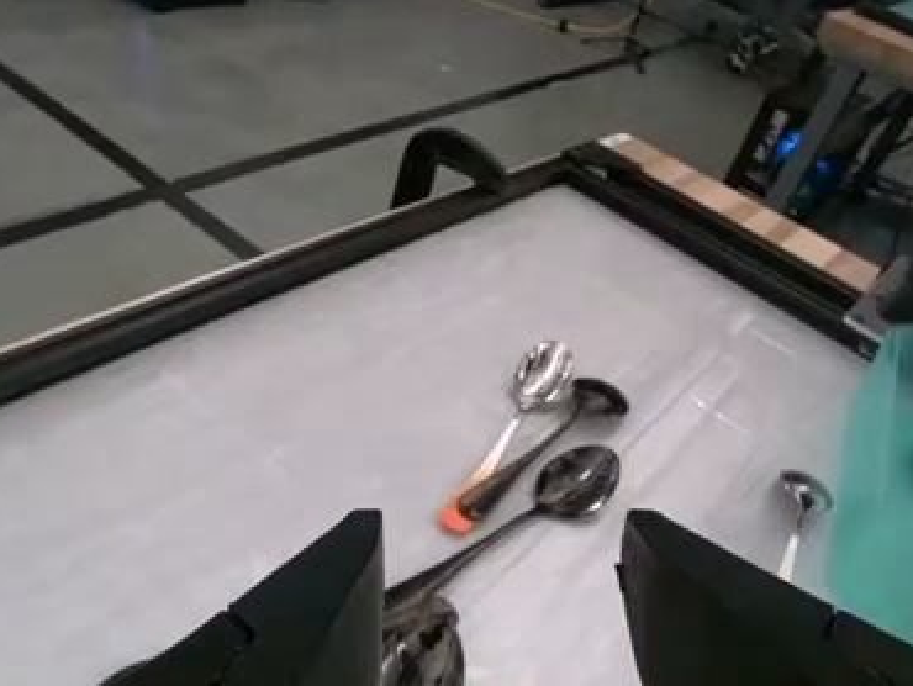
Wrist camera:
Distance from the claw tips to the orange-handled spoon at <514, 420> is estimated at 38.3 centimeters.
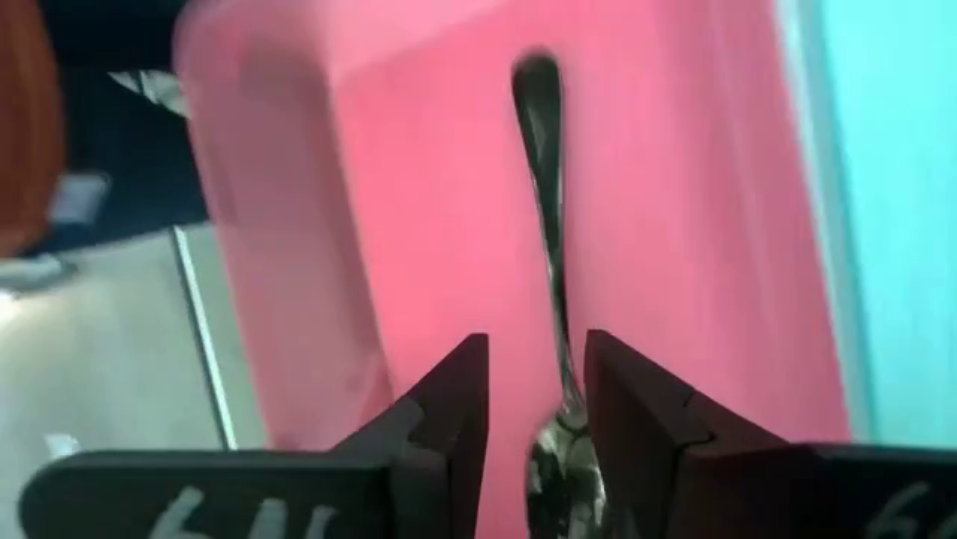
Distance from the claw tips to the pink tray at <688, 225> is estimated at 8.9 centimeters.
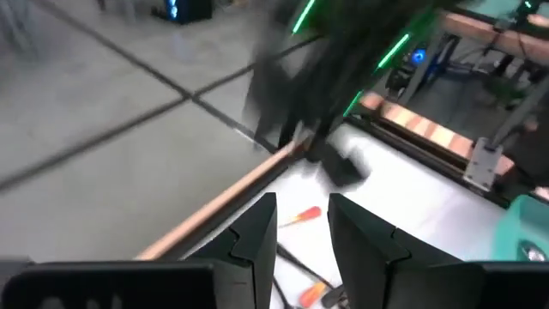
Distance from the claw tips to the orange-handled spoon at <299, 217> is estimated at 36.9 centimeters.
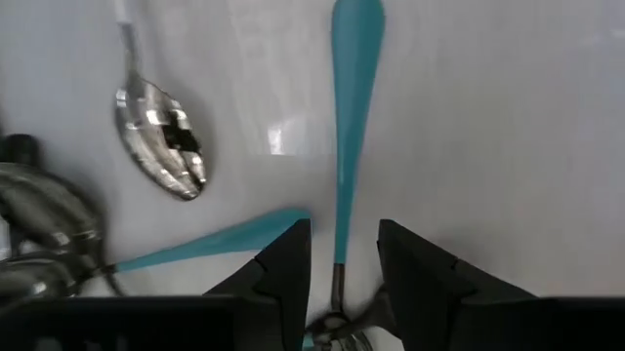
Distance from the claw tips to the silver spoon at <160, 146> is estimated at 8.9 centimeters.
